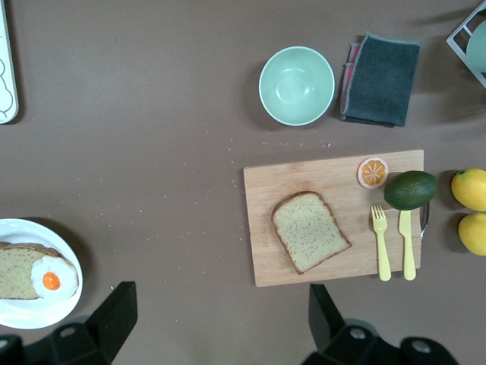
Q1. What would it take, sideways and vertically, for the arm to point at the wooden cutting board at column 331, row 178?
A1. 0.172 meters to the right; 0.026 meters up.

Q2. In the approach direction, what's the distance between the fingertips and the wooden cutting board at column 331, row 178?
A2. 0.374 meters.

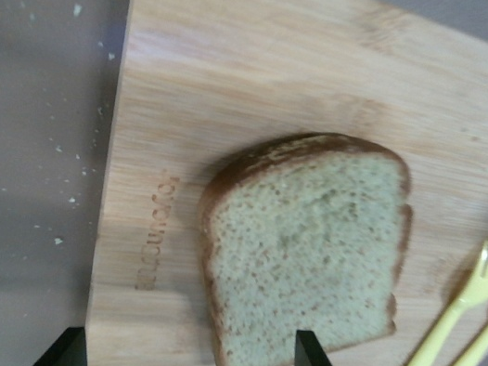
Q3. What would it take, sideways and vertically, for the arm to point at the wooden cutting board at column 232, row 67?
A3. 0.017 meters to the right; 0.117 meters up.

